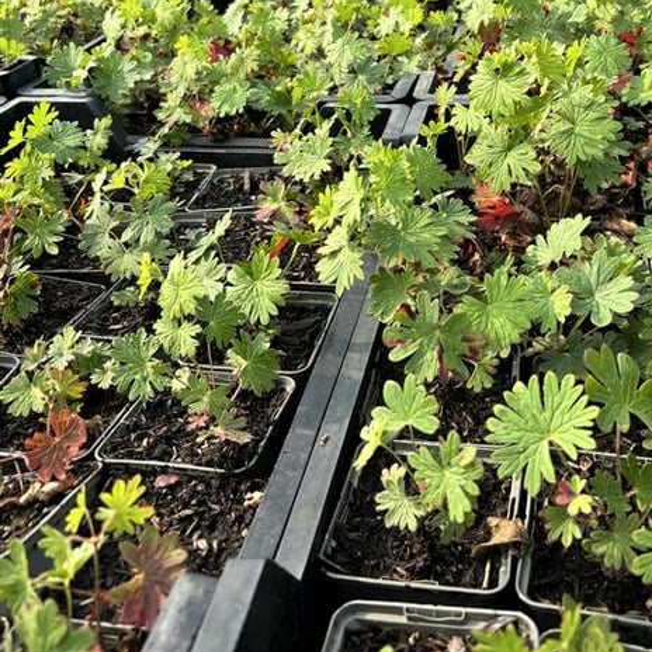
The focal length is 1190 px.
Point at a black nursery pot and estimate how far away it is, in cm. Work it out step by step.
Location: (399, 634)
Opposite edges: (321, 651), (523, 614)
Size in the image = √((523 − 321)² + (651 − 614)²) = 205 px
Real size ≈ 8.6 cm
Distance = focal length × real size / size in the image = 1190 × 8.6 / 205 = 49.9 cm
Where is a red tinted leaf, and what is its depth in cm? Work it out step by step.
Location: (148, 576)
Opposite edges: (131, 624), (166, 533)
Size in the image = √((166 − 131)² + (624 − 533)²) = 97 px
Real size ≈ 3.9 cm
Distance = focal length × real size / size in the image = 1190 × 3.9 / 97 = 47.8 cm
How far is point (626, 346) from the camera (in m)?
0.602
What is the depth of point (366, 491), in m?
0.568
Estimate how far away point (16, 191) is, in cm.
72.2
